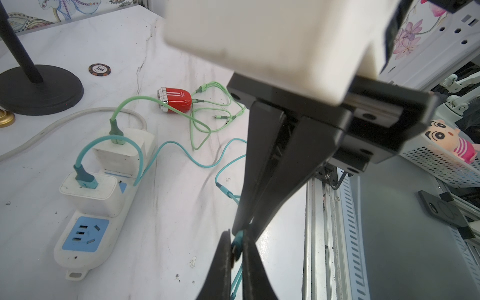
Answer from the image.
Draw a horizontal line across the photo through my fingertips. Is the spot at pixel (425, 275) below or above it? The spot at pixel (425, 275) appears below the fingertips in the photo.
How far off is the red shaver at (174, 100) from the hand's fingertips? I'd put it at 32.8 centimetres.
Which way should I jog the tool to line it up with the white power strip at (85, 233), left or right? Looks like left.
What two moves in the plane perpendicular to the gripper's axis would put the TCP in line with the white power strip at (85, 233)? Move the gripper 18.0 centimetres to the left and 8.9 centimetres down.
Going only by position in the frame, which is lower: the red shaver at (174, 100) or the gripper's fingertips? The gripper's fingertips are lower in the frame.
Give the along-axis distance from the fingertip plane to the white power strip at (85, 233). Roughly 7.2 centimetres.
